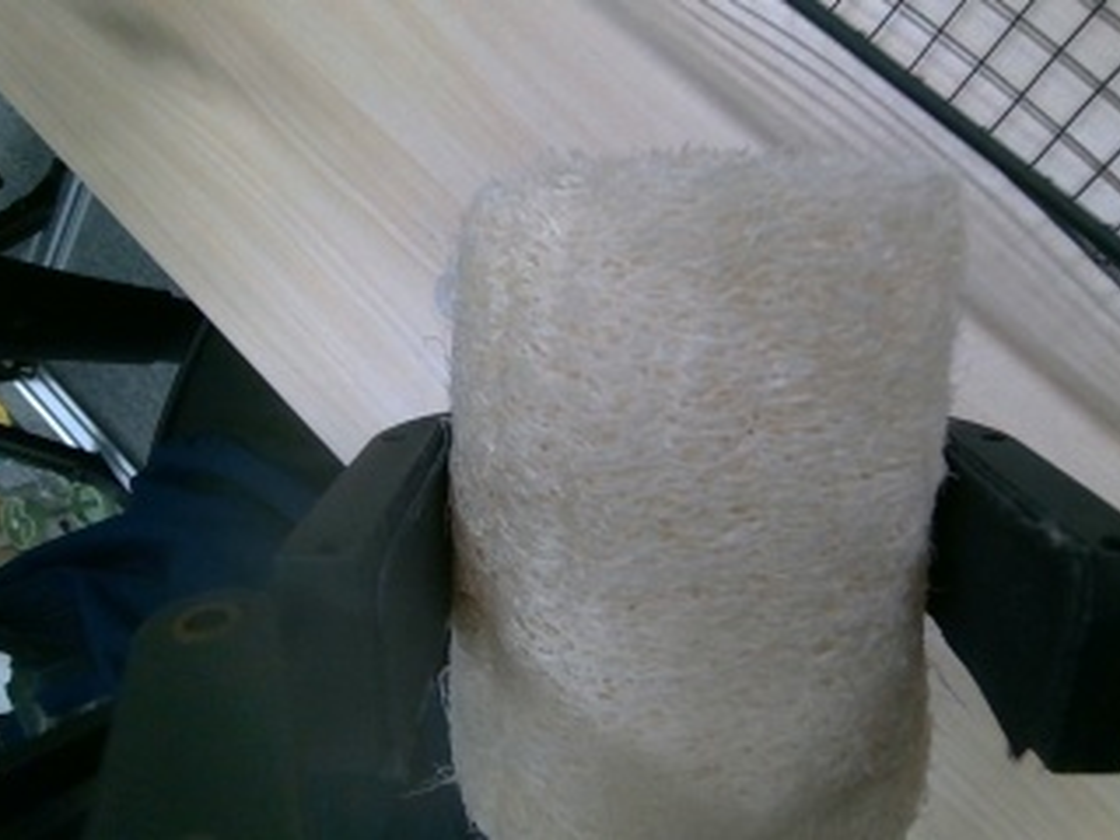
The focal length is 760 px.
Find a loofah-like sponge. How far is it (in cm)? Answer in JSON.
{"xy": [705, 292], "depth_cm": 6.8}
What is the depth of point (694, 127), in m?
0.221
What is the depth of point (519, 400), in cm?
7.5
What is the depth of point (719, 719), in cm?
7.7
